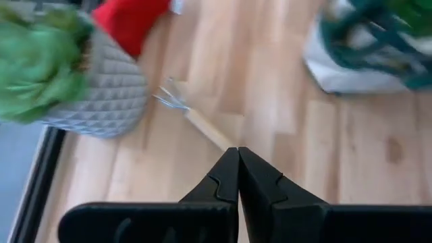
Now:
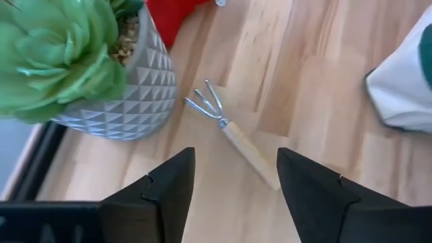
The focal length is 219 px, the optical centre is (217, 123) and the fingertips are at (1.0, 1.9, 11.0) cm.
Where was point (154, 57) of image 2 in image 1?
[114, 65]
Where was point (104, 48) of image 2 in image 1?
[66, 64]
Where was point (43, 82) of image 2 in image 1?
[27, 94]
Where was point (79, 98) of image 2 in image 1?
[54, 102]
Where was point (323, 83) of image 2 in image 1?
[270, 63]
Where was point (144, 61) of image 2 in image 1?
[102, 69]
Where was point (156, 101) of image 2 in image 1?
[123, 100]
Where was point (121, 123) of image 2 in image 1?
[97, 119]
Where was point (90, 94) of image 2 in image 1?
[61, 98]
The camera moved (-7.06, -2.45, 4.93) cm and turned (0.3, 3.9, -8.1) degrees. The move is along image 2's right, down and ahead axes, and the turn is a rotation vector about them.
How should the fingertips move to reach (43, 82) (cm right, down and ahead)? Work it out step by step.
Same point in image 1: (27, 94)
Lens distortion: small
Corrected for the turn = (27, 94) rotated by (-0.3, -3.9, 8.1) degrees = (6, 64)
Shift in x = 6 - 43 = -37 px
Pixels from centre = 6 - 217 = -211 px
Depth = (focal length · move right - pixels from centre · move ahead) / shift = (219 · (-7.06) - (-211) · 4.93) / (-37) = (-1546.14 - (-1040.23)) / (-37) = -505.91 / (-37) = 13.7 cm
Right of the camera = (x - centre x) · depth / focal length = (43 - 217) · 13.7 / 219 = -10.9 cm
Down from the camera = (y - centre y) · depth / focal length = (82 - 123) · 13.7 / 219 = -2.6 cm
From the fingertips = (right, down, depth) - fingertips = (-10.9, -2.6, 13.7) - (1.0, 1.9, 11.0) = (-11.9, -4.5, 2.7) cm
If I closed now, would that point be between the fingertips? no
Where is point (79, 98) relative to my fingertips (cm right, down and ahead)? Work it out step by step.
Same point in image 1: (54, 102)
Lens distortion: small
Corrected for the turn = (54, 102) rotated by (-0.3, -3.9, 8.1) degrees = (35, 77)
Shift in x = 35 - 79 = -44 px
Pixels from centre = 35 - 217 = -182 px
Depth = (focal length · move right - pixels from centre · move ahead) / shift = (219 · (-7.06) - (-182) · 4.93) / (-44) = (-1546.14 - (-897.26)) / (-44) = -648.88 / (-44) = 14.7 cm
Right of the camera = (x - centre x) · depth / focal length = (79 - 217) · 14.7 / 219 = -9.3 cm
Down from the camera = (y - centre y) · depth / focal length = (98 - 123) · 14.7 / 219 = -1.7 cm
From the fingertips = (right, down, depth) - fingertips = (-9.3, -1.7, 14.7) - (1.0, 1.9, 11.0) = (-10.3, -3.6, 3.7) cm
If I closed now, would that point be between the fingertips? no
